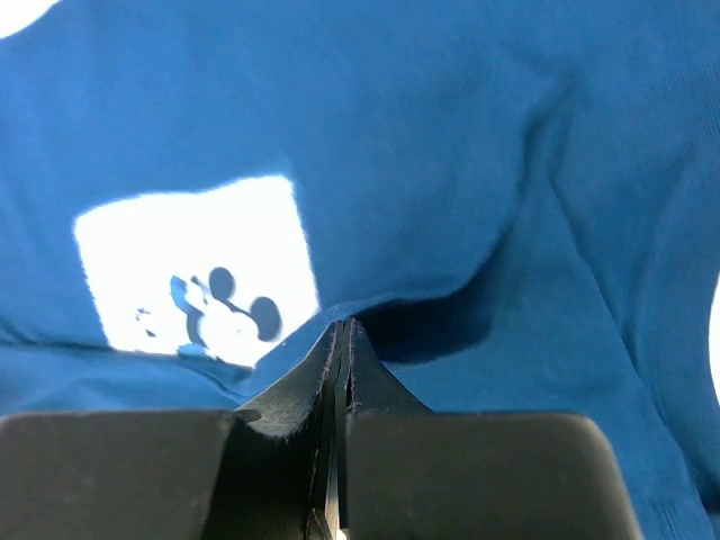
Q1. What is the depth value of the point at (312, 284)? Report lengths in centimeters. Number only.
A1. 23

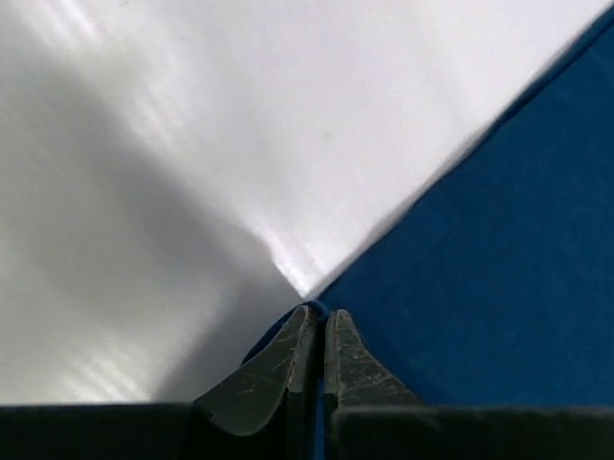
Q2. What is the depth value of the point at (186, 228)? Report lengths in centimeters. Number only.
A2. 16

